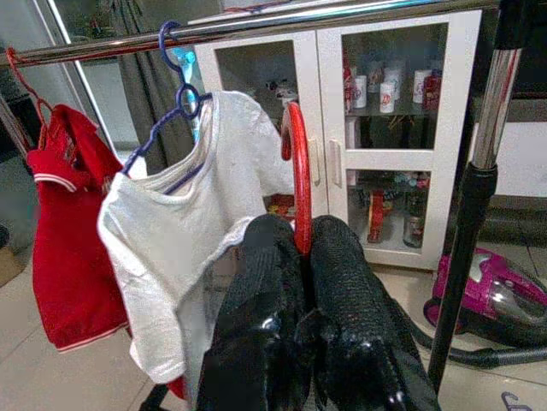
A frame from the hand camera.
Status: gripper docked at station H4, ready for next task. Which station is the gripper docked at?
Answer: Station H4
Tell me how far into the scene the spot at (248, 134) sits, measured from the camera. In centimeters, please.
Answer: 52.7 cm
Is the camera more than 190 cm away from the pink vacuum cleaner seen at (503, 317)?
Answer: No
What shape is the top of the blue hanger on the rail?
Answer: It is curved into a rounded hook that loops over the rail.
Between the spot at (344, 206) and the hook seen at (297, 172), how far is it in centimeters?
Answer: 98.6 cm
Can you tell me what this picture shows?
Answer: A black gripper is holding a red hook-shaped piece in front of a metal rail with red and white clothes on hangers, with a white glass-door cabinet and a pink vacuum cleaner behind.
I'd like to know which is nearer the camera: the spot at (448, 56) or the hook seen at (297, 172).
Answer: The hook seen at (297, 172)
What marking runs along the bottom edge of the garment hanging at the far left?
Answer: A thin white stripe
